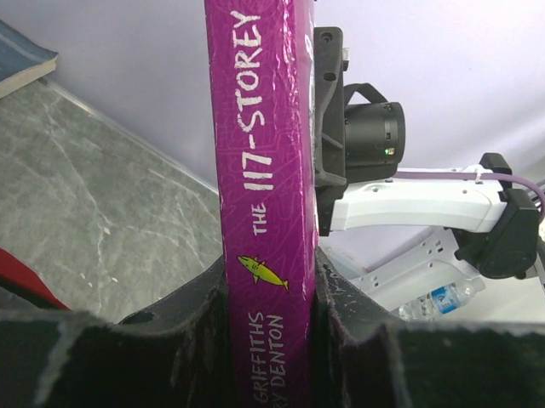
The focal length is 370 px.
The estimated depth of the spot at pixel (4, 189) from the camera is 478mm.
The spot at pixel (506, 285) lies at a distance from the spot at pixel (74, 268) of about 1442mm.
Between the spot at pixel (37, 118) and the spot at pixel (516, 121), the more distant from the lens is the spot at pixel (516, 121).
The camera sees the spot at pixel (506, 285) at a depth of 1332mm.
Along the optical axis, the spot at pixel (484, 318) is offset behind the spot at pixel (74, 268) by 995mm.
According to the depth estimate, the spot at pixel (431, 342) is 32mm from the camera.
